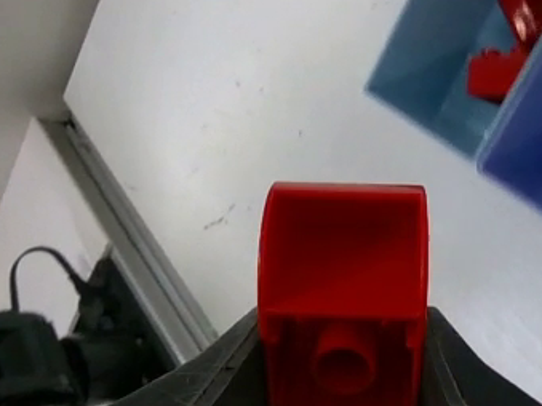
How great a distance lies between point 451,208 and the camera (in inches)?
13.86

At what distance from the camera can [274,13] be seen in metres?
0.460

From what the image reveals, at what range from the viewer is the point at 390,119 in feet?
1.262

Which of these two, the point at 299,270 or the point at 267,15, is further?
the point at 267,15

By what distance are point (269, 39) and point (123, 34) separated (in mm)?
192

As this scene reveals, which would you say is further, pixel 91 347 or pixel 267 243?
pixel 91 347

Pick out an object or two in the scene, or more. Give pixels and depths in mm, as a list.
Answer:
- light blue bin (461, 39): 330 mm
- red brick (342, 262): 125 mm

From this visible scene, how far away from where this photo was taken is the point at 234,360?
4.23 inches

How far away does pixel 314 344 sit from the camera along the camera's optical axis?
0.126 metres

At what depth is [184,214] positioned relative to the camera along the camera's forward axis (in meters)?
0.535

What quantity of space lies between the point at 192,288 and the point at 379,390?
409 millimetres

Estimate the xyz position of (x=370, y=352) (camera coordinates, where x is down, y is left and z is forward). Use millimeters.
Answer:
(30, -20, 121)

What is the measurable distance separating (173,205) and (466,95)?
28.5 centimetres

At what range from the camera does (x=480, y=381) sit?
0.091 m

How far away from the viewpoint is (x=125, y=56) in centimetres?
59.9

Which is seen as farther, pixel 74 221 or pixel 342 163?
pixel 74 221

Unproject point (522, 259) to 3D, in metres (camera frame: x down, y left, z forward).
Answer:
(0.030, -0.134, 0.320)

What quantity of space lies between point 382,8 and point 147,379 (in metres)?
0.355
